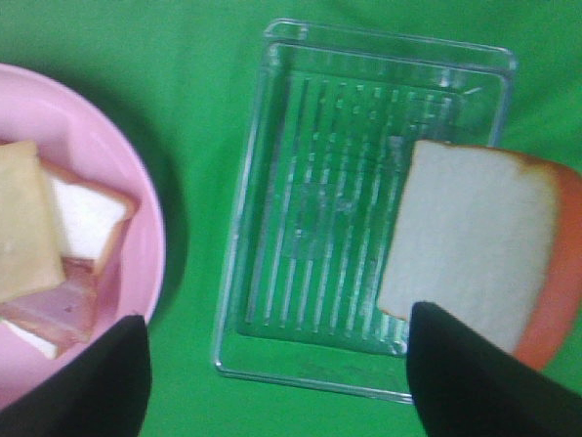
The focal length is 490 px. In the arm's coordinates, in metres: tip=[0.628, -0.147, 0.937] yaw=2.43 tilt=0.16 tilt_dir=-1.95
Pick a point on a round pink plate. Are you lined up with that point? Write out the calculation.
Round pink plate: at (6, 102)
Going straight down, the gripper lands at: (279, 199)
Gap right in the image ≈ -0.169 m
Gap up in the image ≈ 0.059 m
Image right, in the arm's axes = (cos(yaw), sin(yaw)) = (cos(2.43), sin(2.43)) = (-0.757, 0.653)
Image up, in the arm's axes = (-sin(yaw), cos(yaw)) = (-0.653, -0.757)
Move = gap right × image right + gap up × image up = -0.169 × (-0.757, 0.653) + 0.059 × (-0.653, -0.757) = (0.089, -0.155) m
Goal = tip + move = (0.628, -0.147) + (0.089, -0.155) = (0.717, -0.302) m
Distance to move = √(0.089² + (-0.155)²) = 0.179 m
Lined up (within 0.02 m)? 0.179 ≥ 0.02, so no
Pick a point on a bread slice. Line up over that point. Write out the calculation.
Bread slice: at (485, 234)
Going straight down, the gripper lands at: (279, 199)
Gap right in the image ≈ 0.090 m
Gap up in the image ≈ 0.004 m
Image right, in the arm's axes = (cos(yaw), sin(yaw)) = (cos(2.43), sin(2.43)) = (-0.757, 0.653)
Image up, in the arm's axes = (-sin(yaw), cos(yaw)) = (-0.653, -0.757)
Move = gap right × image right + gap up × image up = 0.090 × (-0.757, 0.653) + 0.004 × (-0.653, -0.757) = (-0.071, 0.056) m
Goal = tip + move = (0.628, -0.147) + (-0.071, 0.056) = (0.557, -0.091) m
Distance to move = √((-0.071)² + 0.056²) = 0.090 m
Lined up to begin with (within 0.02 m)? 0.090 ≥ 0.02, so no
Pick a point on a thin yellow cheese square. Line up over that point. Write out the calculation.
Thin yellow cheese square: at (8, 251)
Going straight down, the gripper lands at: (279, 199)
Gap right in the image ≈ -0.162 m
Gap up in the image ≈ -0.028 m
Image right, in the arm's axes = (cos(yaw), sin(yaw)) = (cos(2.43), sin(2.43)) = (-0.757, 0.653)
Image up, in the arm's axes = (-sin(yaw), cos(yaw)) = (-0.653, -0.757)
Move = gap right × image right + gap up × image up = -0.162 × (-0.757, 0.653) + (-0.028) × (-0.653, -0.757) = (0.141, -0.085) m
Goal = tip + move = (0.628, -0.147) + (0.141, -0.085) = (0.769, -0.232) m
Distance to move = √(0.141² + (-0.085)²) = 0.165 m
Lined up to begin with (within 0.02 m)? 0.165 ≥ 0.02, so no
